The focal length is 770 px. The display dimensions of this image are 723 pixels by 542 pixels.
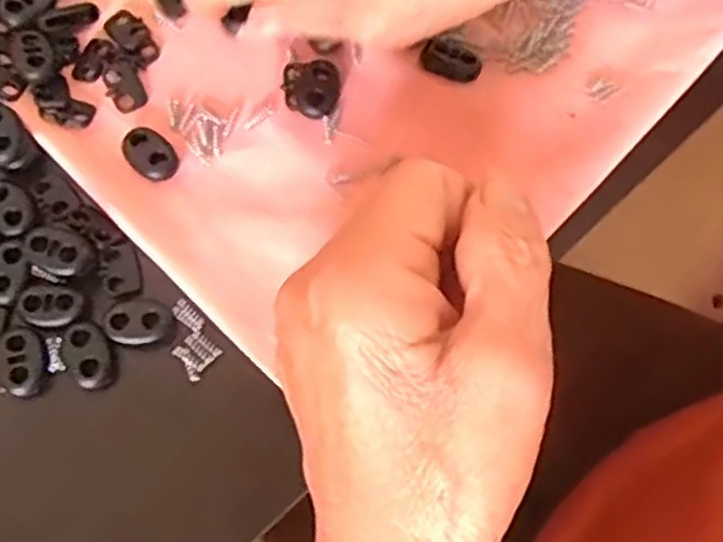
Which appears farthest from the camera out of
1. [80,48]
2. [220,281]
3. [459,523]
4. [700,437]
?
[700,437]

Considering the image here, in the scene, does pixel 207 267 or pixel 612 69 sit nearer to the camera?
pixel 207 267

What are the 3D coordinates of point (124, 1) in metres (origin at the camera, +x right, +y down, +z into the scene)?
(-0.088, -0.100, 0.280)

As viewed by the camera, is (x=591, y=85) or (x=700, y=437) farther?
(x=700, y=437)

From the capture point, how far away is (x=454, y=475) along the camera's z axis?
17.3 centimetres

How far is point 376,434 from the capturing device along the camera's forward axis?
180mm

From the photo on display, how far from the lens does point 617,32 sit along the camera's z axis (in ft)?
0.935

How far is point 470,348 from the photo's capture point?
0.174 m

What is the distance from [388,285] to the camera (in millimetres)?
178

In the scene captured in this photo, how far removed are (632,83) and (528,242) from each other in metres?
0.127

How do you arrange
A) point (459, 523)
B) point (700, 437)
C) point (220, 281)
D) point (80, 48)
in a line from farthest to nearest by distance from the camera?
1. point (700, 437)
2. point (80, 48)
3. point (220, 281)
4. point (459, 523)

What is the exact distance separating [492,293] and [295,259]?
0.303 feet

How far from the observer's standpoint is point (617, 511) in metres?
0.353

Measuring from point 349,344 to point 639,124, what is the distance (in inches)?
6.18

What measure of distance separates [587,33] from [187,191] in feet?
0.515

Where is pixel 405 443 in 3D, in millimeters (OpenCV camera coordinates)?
(10, 40, 178)

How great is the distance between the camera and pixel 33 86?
0.262m

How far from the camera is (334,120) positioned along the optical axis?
0.270m

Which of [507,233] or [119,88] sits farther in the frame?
[119,88]

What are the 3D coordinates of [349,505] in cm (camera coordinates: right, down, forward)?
(-0.3, 5.7, 18.4)

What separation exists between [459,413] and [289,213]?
111 mm

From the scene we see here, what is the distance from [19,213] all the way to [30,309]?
0.111 feet

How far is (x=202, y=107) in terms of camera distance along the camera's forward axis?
270 millimetres
